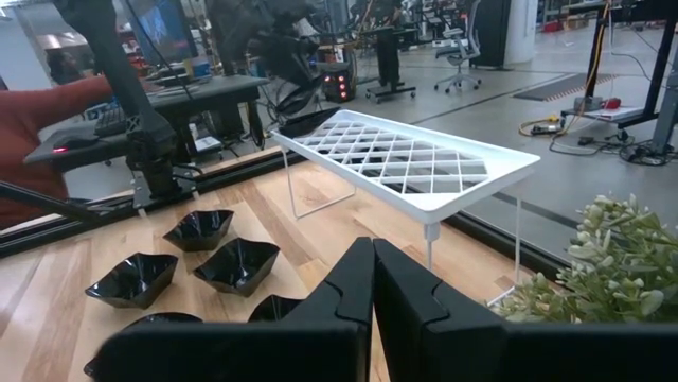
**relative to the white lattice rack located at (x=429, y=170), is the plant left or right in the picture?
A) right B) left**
A)

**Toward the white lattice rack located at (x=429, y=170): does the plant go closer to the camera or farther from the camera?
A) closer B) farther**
B)

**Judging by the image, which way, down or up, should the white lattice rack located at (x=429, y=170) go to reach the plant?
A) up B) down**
B)

